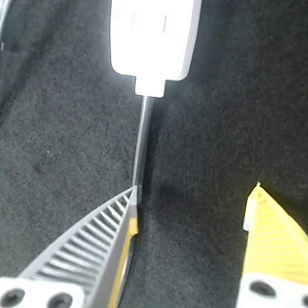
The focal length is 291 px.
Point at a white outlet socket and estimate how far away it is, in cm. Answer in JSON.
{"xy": [152, 35], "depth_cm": 10.6}
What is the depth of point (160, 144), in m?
0.127
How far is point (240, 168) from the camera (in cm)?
11.9
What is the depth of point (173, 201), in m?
0.128
